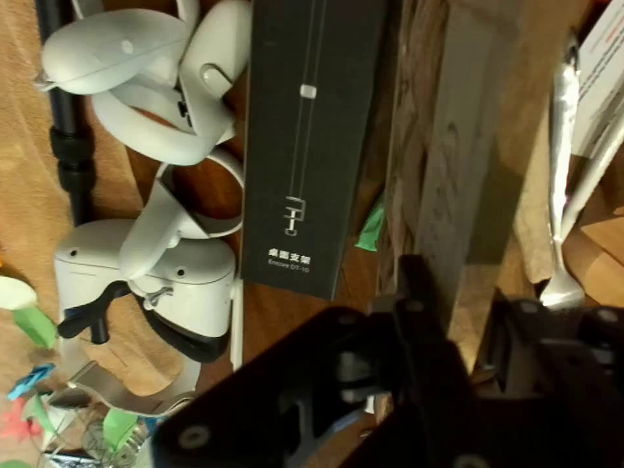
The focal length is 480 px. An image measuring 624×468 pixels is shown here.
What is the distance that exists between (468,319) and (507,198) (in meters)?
0.04

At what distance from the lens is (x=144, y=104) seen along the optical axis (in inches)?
14.52

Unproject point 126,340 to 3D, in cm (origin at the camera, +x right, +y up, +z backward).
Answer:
(-22.4, -12.9, -60.1)

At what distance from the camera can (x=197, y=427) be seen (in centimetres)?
8.6

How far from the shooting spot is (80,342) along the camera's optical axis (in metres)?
0.62

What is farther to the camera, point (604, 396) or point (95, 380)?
point (95, 380)

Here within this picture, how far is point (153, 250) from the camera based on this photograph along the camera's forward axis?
1.310 ft

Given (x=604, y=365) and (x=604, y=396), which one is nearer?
(x=604, y=396)

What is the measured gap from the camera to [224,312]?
1.546 feet

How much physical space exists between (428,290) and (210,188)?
353 millimetres

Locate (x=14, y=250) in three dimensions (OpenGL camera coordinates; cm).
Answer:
(-33.8, -1.9, -57.6)

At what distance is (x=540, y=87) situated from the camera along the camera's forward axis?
88mm

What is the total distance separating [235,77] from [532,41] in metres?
0.32

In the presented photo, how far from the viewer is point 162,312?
44.9 centimetres

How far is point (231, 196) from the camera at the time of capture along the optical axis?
0.46 m

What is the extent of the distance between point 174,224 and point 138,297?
3.18 inches

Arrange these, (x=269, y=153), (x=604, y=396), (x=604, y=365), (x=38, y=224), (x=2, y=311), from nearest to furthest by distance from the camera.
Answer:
(x=604, y=396), (x=604, y=365), (x=269, y=153), (x=38, y=224), (x=2, y=311)

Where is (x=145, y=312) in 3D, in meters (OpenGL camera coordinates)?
(-0.150, -0.071, -0.447)

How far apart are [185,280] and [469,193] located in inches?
14.24

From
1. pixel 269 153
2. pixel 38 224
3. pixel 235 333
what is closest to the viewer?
pixel 269 153

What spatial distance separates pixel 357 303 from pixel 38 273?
38.0cm

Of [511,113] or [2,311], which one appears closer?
[511,113]

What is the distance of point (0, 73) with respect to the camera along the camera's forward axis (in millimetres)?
452
